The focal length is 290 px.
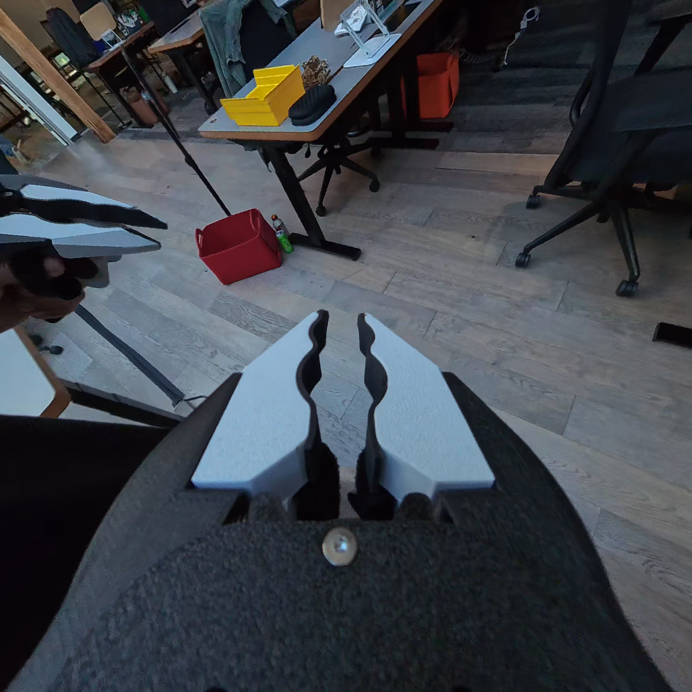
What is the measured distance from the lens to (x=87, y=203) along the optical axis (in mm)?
237

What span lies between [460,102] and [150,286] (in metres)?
2.690

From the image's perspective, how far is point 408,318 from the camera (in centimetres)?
142.4

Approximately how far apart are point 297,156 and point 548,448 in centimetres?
269.0

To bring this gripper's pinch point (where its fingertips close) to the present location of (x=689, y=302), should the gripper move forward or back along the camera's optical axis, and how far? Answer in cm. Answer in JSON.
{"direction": "forward", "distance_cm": 93.7}

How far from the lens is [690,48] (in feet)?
5.617

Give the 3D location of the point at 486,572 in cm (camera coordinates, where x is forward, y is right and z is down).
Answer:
(4.6, 2.2, 3.6)

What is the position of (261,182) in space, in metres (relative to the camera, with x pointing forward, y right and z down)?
(2.442, -0.711, -1.372)

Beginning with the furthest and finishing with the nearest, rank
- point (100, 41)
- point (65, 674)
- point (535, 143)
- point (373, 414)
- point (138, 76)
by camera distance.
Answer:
point (100, 41), point (535, 143), point (138, 76), point (373, 414), point (65, 674)

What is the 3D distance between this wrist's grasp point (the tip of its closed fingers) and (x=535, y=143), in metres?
2.253

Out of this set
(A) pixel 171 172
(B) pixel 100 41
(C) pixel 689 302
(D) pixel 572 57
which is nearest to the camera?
(C) pixel 689 302

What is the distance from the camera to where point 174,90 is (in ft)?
14.741

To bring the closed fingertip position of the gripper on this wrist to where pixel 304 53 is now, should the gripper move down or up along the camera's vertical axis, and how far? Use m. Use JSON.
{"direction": "up", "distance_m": 1.420}

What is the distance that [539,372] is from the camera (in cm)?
113.5

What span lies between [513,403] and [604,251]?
32.49 inches

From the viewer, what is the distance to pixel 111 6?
3.612m

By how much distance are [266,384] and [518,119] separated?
2564 millimetres

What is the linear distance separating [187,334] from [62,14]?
14.366 ft

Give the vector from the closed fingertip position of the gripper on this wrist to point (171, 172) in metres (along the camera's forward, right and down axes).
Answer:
(2.950, -1.865, -1.839)

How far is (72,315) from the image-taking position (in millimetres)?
2336

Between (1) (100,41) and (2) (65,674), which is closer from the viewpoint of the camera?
(2) (65,674)

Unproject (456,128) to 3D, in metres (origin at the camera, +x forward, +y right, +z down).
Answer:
(2.009, 0.762, -1.508)

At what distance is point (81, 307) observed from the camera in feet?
7.702

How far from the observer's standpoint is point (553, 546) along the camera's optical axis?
0.174ft

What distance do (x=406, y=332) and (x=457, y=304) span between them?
0.275 meters

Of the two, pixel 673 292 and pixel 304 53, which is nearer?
pixel 673 292

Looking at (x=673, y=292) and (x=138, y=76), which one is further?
(x=138, y=76)
